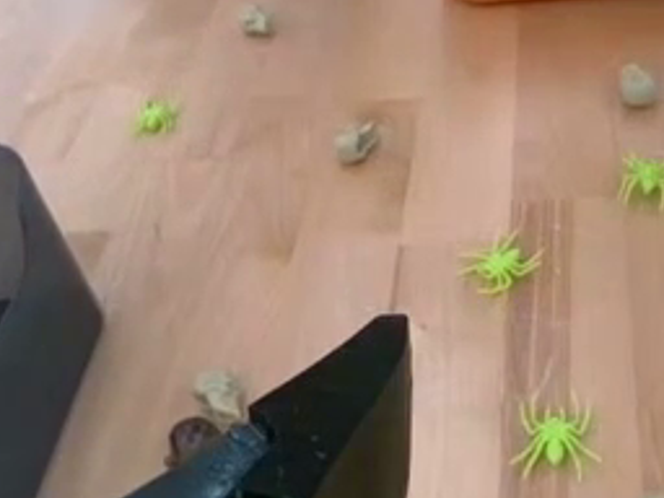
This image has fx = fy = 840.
the surface at (130, 81) behind the surface at (63, 475) (depth): 17cm
the surface at (400, 42) behind the surface at (636, 431) (depth): 18cm
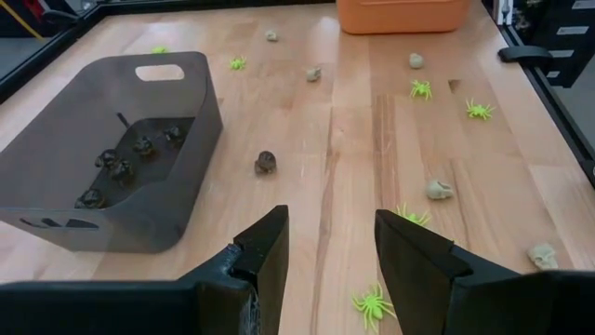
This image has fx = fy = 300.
the surface at (63, 83) behind the surface at (172, 113) (depth): 10cm
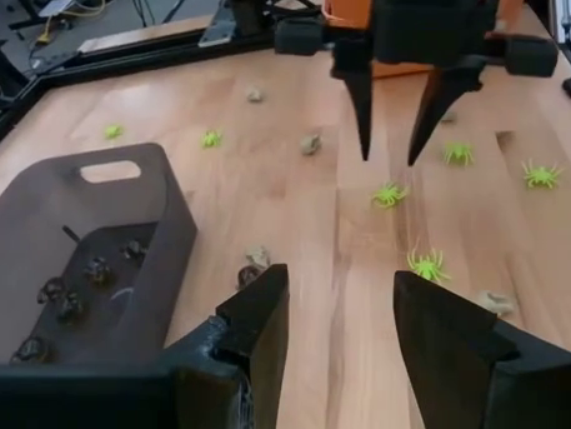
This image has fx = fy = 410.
the surface at (215, 110) behind the surface at (240, 323) (depth): 43cm
